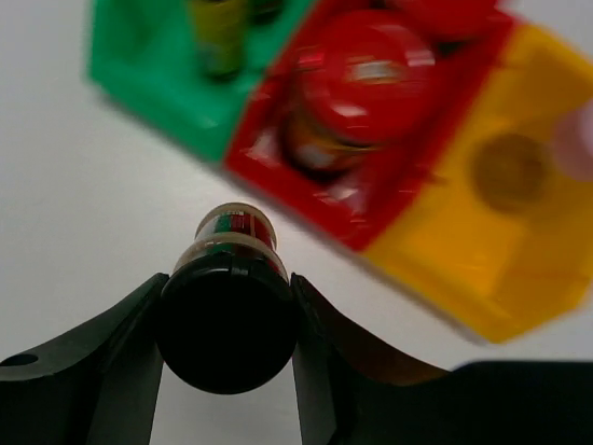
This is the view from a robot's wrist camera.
I'm wondering whether the red-lidded jar at column 367, row 70 is less wide than 0.1 m.
(A) No
(B) Yes
B
What's the end-to-end length of the red-lidded jar at column 367, row 70?
(A) 0.054 m
(B) 0.013 m
(C) 0.027 m
(D) 0.108 m
D
